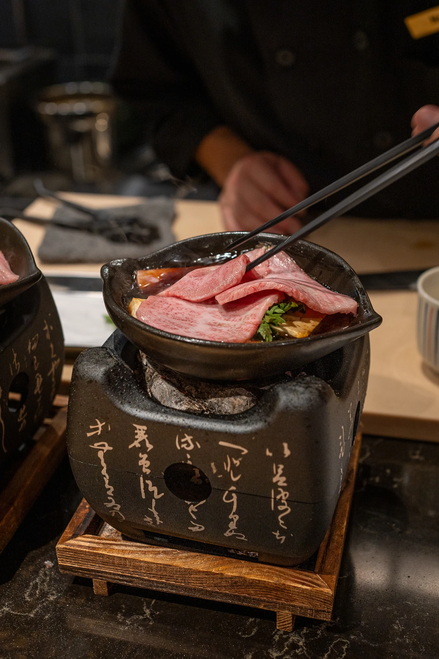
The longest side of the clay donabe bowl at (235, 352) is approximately 14 cm.
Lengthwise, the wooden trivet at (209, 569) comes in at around 15 cm.
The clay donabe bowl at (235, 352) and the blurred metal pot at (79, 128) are 92 cm apart.
